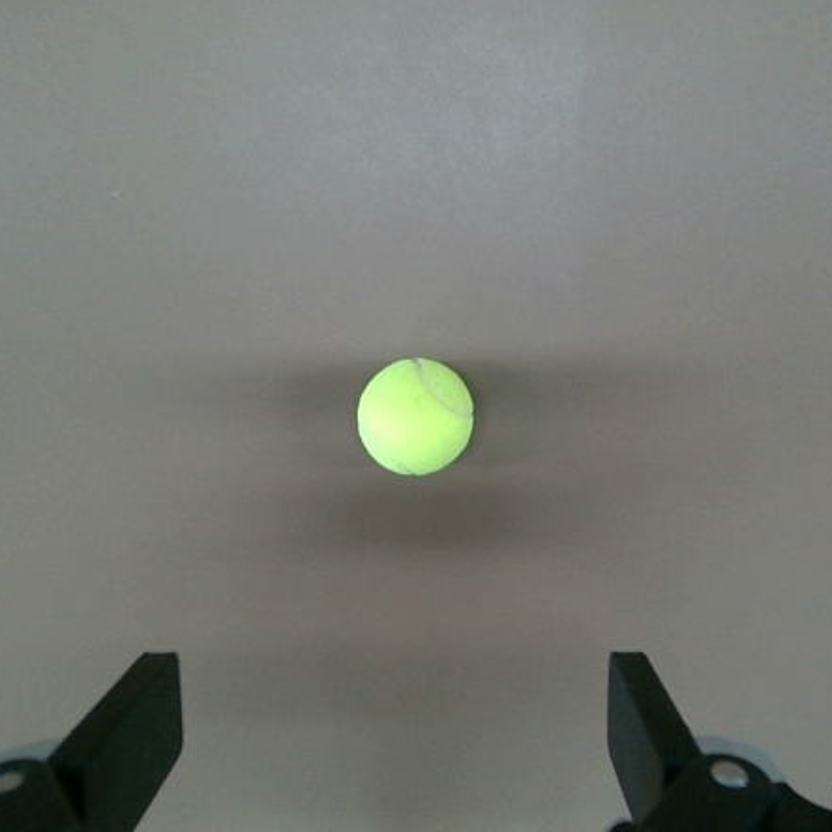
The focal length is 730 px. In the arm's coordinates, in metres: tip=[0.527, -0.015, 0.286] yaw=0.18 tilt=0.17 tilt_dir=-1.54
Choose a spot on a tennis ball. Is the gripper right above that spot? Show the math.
Tennis ball: at (418, 405)
Where the gripper would land: (434, 392)
Gap right in the image ≈ -0.008 m
Gap up in the image ≈ -0.007 m
Image right, in the arm's axes = (cos(yaw), sin(yaw)) = (cos(0.18), sin(0.18)) = (0.984, 0.179)
Image up, in the arm's axes = (-sin(yaw), cos(yaw)) = (-0.179, 0.984)
Move = gap right · image right + gap up · image up = -0.008 · (0.984, 0.179) + (-0.007) · (-0.179, 0.984) = (-0.007, -0.008) m
Target = tip + move = (0.527, -0.015) + (-0.007, -0.008) = (0.520, -0.023) m
Length of the move = √((-0.007)² + (-0.008)²) = 0.011 m
Lined up (within 0.02 m)? 0.011 < 0.02, so yes
